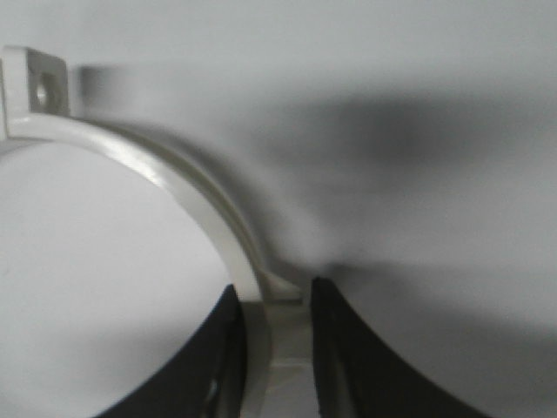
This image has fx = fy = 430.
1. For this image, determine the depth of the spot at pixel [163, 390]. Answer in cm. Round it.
7 centimetres
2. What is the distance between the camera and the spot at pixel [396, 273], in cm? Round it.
13 centimetres
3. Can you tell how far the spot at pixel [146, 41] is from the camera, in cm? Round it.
12 centimetres
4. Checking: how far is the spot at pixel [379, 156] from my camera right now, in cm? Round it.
13 centimetres
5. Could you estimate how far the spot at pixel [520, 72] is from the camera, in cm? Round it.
12 centimetres
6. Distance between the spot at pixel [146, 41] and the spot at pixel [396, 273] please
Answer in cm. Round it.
10 centimetres
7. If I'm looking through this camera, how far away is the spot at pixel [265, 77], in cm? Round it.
12 centimetres
